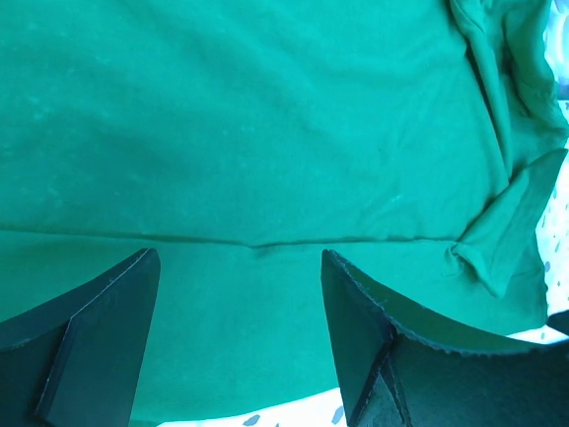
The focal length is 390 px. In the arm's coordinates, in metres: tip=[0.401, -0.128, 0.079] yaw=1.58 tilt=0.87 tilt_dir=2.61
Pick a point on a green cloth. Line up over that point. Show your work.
Green cloth: pixel (241, 115)
Going straight down, the gripper lands at: (176, 225)
Error right in the picture: about 0.040 m
Error up in the picture: about 0.059 m
Picture right, in the arm's axes = (cos(yaw), sin(yaw)) = (cos(1.58), sin(1.58)) = (-0.009, 1.000)
Picture up, in the arm's axes = (-sin(yaw), cos(yaw)) = (-1.000, -0.009)
Move = error right * picture right + error up * picture up = 0.040 * (-0.009, 1.000) + 0.059 * (-1.000, -0.009) = (-0.059, 0.039) m
Target = tip + move = (0.401, -0.128) + (-0.059, 0.039) = (0.342, -0.089) m
Length of the move = sqrt((-0.059)^2 + 0.039^2) = 0.071 m
Lined up to begin with (within 0.02 m)? 0.071 >= 0.02, so no
